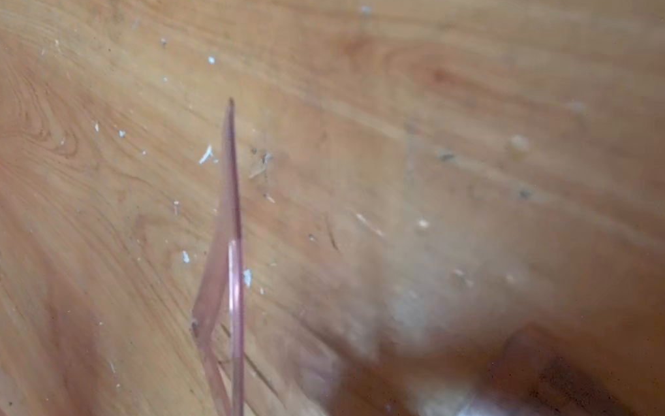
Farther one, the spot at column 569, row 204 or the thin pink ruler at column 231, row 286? thin pink ruler at column 231, row 286
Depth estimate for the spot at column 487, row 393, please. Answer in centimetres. 8.1
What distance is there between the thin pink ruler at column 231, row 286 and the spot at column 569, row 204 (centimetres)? 8.0
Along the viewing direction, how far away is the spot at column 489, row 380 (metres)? 0.081
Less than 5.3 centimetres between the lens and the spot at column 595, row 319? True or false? False.
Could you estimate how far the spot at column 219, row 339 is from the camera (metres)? 0.124
